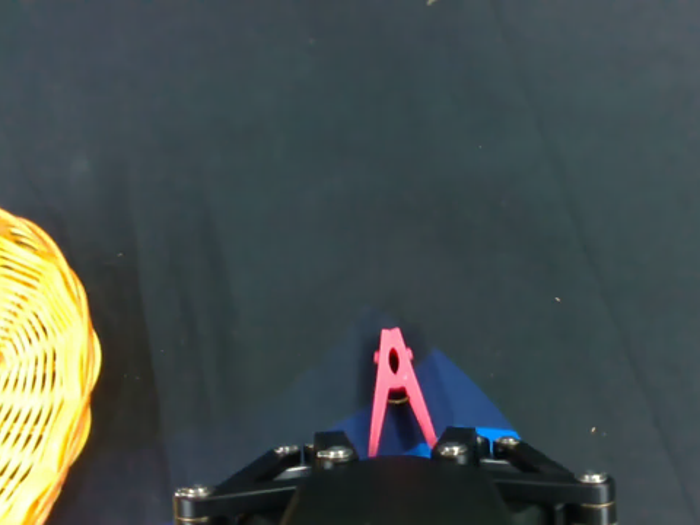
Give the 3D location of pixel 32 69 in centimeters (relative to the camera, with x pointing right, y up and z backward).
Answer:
(-17.0, 10.4, -37.2)

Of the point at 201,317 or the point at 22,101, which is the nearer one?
the point at 201,317

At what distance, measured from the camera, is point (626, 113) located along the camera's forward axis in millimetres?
341

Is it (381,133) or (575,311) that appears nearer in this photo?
(575,311)

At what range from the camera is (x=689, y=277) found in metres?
0.308

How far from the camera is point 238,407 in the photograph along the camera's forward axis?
11.90 inches

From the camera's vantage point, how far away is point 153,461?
0.970 ft

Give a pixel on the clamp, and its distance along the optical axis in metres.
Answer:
[394,391], 0.296 metres

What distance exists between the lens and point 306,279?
32.1 cm

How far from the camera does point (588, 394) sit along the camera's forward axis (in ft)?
0.961

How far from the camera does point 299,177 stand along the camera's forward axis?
1.116ft

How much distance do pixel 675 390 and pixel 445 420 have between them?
106 millimetres

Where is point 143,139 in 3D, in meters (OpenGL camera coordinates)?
(-0.106, 0.064, -0.353)

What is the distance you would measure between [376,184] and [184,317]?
0.114 meters

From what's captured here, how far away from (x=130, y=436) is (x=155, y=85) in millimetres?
184

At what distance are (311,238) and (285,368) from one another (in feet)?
0.214

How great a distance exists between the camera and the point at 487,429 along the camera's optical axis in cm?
29.1

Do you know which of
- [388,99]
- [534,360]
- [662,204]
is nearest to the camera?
[534,360]
